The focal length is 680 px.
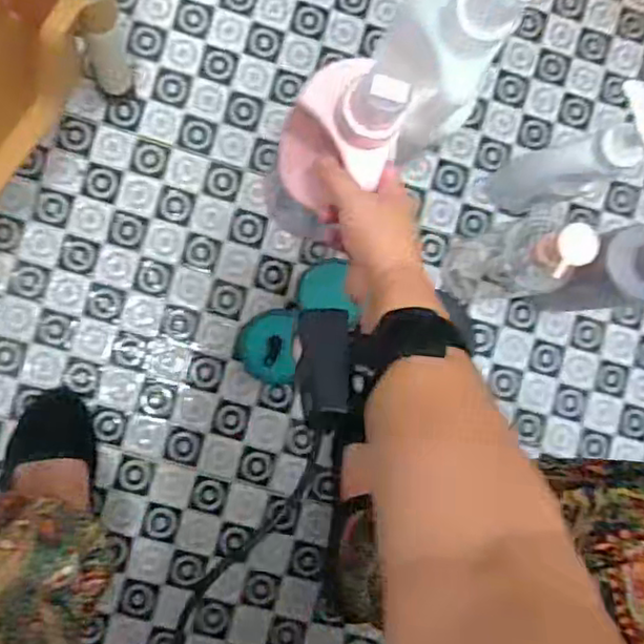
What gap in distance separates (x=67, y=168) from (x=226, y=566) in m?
0.421

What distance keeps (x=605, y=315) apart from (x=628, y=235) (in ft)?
0.703

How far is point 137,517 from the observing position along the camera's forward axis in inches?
25.50

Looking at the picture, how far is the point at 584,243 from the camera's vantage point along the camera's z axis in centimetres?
51.3

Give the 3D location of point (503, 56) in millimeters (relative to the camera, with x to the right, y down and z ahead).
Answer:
(191, -283, 731)

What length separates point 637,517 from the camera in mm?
339

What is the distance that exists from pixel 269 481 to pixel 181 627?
16.3 centimetres

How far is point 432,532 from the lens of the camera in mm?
316

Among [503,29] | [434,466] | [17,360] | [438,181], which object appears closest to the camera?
[434,466]

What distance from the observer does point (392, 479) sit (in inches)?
13.50

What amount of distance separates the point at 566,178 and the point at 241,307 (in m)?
0.322

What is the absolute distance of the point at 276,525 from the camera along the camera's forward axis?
2.220 feet

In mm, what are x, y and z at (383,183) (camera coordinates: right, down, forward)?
(42, -96, 472)

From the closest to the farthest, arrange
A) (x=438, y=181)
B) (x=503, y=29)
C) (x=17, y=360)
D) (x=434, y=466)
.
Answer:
(x=434, y=466), (x=503, y=29), (x=17, y=360), (x=438, y=181)

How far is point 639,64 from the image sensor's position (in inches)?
29.82

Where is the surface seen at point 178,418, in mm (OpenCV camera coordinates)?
(-142, 94, 654)

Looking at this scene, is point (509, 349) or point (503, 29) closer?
point (503, 29)

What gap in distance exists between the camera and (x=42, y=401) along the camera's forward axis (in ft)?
2.076

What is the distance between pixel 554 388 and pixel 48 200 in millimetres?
550

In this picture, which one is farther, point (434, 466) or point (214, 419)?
point (214, 419)

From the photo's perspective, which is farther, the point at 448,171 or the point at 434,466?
the point at 448,171

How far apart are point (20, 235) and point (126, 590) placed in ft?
1.176

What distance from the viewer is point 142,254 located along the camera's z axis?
2.154ft
